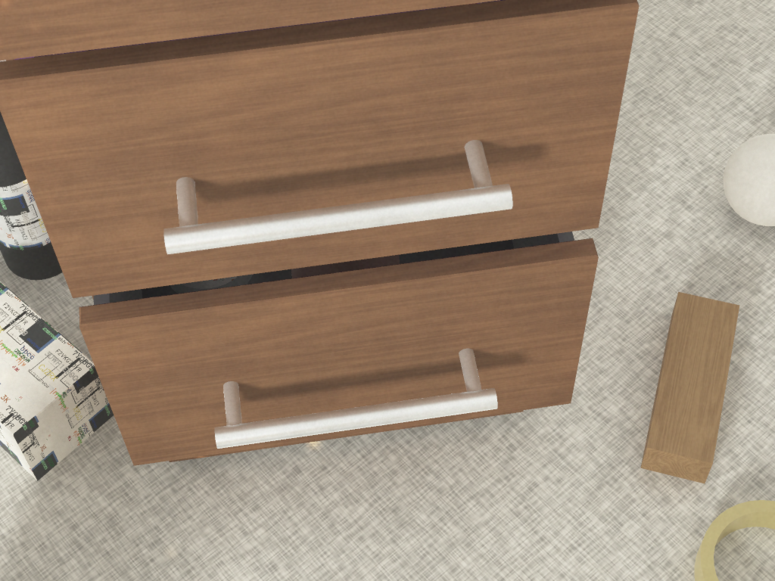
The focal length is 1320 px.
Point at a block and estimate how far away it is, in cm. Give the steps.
Pixel: (691, 388)
Opposite edges: (659, 381), (723, 394)
Size in the image = √((723 - 659)² + (394 - 381)²) = 65 px
True size ≈ 4.5 cm
Depth = focal length · true size / size in the image = 1320 · 4.5 / 65 = 91.4 cm
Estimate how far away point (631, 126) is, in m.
1.108
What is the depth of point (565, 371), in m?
0.732
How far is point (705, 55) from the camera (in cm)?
115.2
